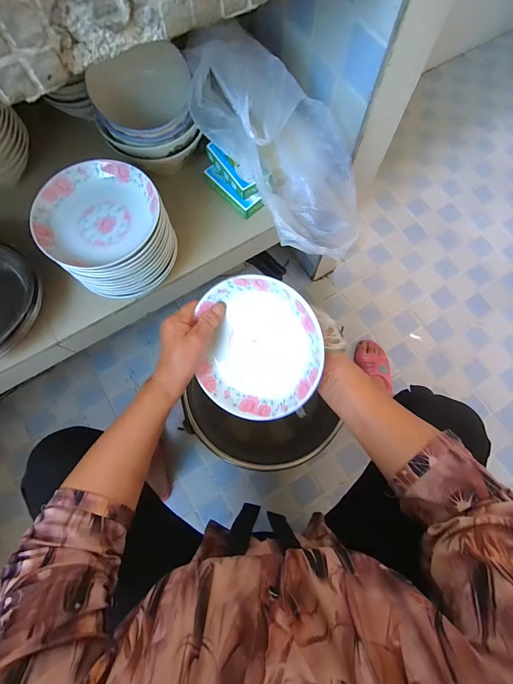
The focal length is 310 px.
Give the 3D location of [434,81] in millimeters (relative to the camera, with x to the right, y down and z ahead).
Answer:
(658, -961, 1138)

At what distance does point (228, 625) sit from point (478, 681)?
0.532 ft

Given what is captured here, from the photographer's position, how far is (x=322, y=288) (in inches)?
37.46

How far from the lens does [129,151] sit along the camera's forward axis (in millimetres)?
513

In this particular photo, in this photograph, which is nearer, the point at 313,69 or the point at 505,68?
the point at 313,69

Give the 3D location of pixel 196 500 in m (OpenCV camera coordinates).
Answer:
(-0.155, 0.406, 0.792)

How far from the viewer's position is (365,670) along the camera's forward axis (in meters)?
0.20

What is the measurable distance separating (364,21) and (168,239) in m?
0.38

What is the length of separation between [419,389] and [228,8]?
0.59 meters

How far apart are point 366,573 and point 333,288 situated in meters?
0.78

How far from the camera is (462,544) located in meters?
0.28

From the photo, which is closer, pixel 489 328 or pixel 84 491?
pixel 84 491

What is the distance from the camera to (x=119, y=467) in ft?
1.11

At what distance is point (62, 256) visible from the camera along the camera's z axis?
1.381 feet

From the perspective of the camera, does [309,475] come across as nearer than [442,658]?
No

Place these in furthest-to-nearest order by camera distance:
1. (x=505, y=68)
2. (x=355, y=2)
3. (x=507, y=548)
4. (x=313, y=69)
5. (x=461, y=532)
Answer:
(x=505, y=68)
(x=313, y=69)
(x=355, y=2)
(x=461, y=532)
(x=507, y=548)

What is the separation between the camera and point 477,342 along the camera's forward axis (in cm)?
90.4

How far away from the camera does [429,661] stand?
20.5cm

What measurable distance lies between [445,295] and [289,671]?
981 mm

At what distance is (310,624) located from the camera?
243 mm

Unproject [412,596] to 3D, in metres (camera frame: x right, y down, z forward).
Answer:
(0.128, 0.209, 0.253)

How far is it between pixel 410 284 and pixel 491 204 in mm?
416

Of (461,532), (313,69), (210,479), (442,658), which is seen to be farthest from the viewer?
(210,479)
